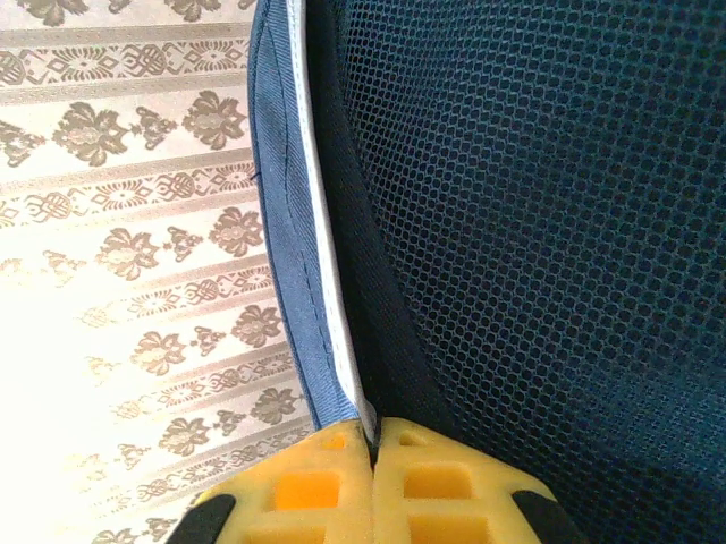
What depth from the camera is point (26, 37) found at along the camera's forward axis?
0.44 metres

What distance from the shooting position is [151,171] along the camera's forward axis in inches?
20.50

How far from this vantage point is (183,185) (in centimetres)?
53.9

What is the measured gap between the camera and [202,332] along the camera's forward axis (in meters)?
0.60

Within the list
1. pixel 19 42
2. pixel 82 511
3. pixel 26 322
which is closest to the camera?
pixel 19 42

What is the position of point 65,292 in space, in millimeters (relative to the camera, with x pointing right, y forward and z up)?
(-358, 521, -25)

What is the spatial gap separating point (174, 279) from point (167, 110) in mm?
206

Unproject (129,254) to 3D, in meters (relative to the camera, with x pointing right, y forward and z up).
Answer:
(-0.289, 0.538, 0.021)

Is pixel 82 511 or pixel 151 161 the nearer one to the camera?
pixel 151 161

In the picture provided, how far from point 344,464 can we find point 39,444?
66.6 cm

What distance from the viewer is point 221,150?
21.49 inches

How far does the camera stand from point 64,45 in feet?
1.49

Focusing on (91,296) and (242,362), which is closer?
(91,296)

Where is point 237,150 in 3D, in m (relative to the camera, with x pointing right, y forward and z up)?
(-0.161, 0.553, 0.152)

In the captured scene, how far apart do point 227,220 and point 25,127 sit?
228 millimetres

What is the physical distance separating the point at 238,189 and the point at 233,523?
55.0 cm

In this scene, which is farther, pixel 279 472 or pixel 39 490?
pixel 39 490

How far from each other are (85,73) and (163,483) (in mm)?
554

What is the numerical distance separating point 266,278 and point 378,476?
56.9 cm

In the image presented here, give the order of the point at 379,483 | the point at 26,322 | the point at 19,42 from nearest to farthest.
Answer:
the point at 379,483 → the point at 19,42 → the point at 26,322

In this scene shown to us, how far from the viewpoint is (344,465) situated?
0.234 feet

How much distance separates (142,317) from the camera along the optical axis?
56.6 centimetres

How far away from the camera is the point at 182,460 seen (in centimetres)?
64.8
